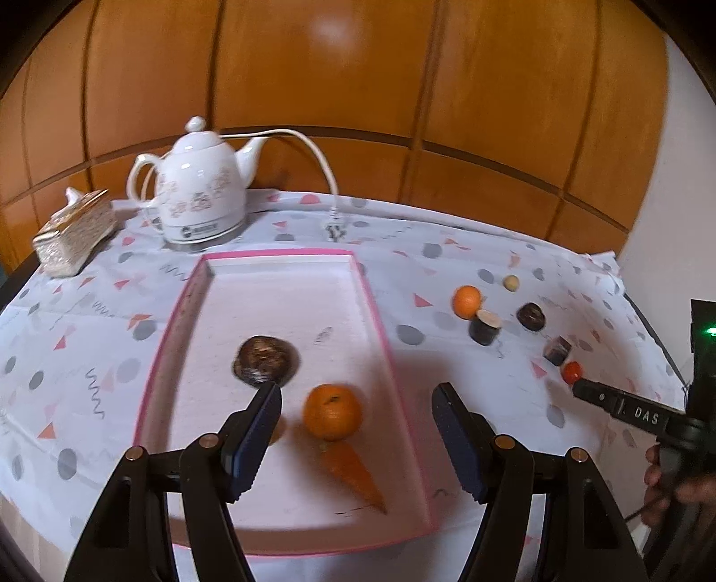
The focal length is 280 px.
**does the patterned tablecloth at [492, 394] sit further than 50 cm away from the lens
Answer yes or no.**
No

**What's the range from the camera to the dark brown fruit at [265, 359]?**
About 19.9 cm

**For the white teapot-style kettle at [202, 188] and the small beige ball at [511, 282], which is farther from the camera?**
The small beige ball

